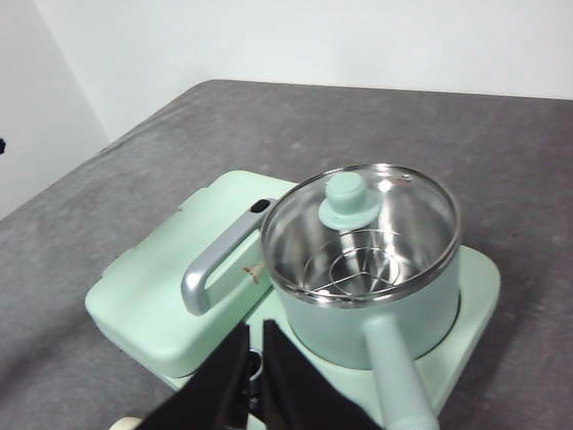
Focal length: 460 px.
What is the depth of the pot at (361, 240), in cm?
38.1
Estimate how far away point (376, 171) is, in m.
0.40
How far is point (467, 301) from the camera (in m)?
0.39
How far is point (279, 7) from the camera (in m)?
0.87
